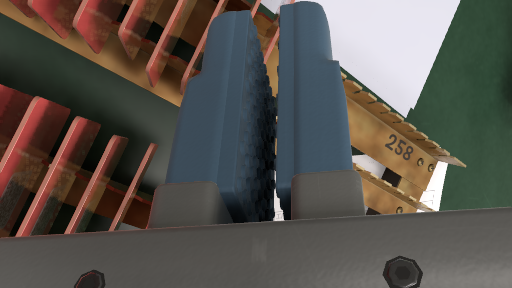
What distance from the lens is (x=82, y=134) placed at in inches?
7.61

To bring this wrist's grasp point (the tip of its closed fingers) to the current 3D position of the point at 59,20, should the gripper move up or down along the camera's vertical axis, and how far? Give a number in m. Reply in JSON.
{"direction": "up", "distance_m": 0.028}

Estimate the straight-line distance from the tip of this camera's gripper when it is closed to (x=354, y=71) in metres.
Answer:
0.234

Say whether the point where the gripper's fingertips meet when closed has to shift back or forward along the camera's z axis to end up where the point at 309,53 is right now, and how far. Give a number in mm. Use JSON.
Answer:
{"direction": "back", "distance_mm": 29}

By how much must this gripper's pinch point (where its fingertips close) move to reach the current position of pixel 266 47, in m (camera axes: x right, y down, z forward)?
(-0.001, -0.024, 0.096)

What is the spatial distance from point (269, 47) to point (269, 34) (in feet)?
0.103

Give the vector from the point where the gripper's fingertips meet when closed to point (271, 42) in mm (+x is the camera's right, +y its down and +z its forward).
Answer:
(1, -24, 84)

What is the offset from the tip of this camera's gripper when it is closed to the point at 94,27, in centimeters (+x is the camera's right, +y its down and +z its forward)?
(-7.0, -2.5, 6.3)

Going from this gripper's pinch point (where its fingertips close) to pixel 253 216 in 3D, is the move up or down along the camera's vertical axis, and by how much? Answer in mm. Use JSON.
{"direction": "down", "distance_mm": 36}

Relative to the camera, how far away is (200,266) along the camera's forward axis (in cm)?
6.7

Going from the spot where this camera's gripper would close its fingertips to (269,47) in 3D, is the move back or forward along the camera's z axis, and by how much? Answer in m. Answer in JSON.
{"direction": "forward", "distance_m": 0.084}

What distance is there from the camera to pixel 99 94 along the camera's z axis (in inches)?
10.09

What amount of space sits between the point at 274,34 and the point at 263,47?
25mm

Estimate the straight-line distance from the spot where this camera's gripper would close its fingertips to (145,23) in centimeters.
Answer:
10.7

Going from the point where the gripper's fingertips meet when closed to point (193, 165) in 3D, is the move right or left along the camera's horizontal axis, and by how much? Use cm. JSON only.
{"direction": "left", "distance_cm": 1.7}

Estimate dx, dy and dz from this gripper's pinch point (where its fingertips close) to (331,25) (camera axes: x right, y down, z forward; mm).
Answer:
(46, -60, 203)

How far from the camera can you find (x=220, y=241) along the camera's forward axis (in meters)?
0.069

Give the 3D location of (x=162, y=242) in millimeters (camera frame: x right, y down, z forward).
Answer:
(-14, 14, 71)

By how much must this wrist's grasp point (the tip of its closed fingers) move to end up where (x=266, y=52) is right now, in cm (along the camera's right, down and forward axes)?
(-0.1, -1.9, 8.4)

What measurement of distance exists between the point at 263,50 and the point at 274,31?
0.043 feet
